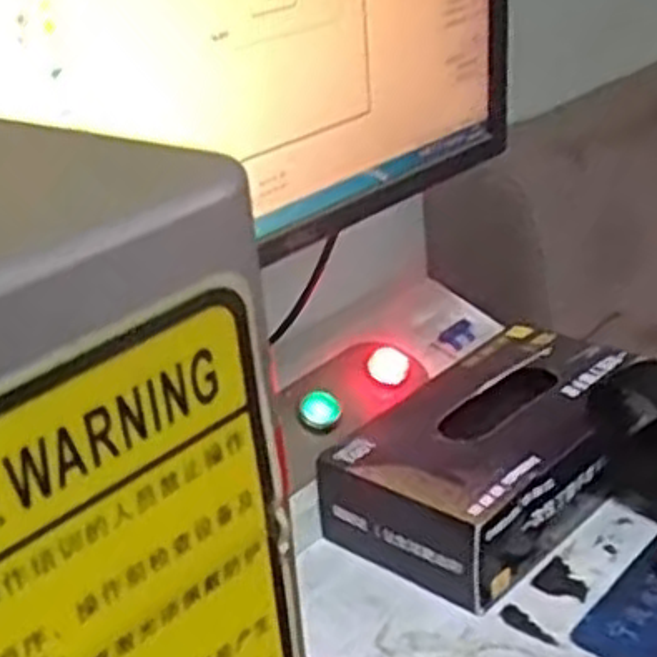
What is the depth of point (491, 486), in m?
0.610
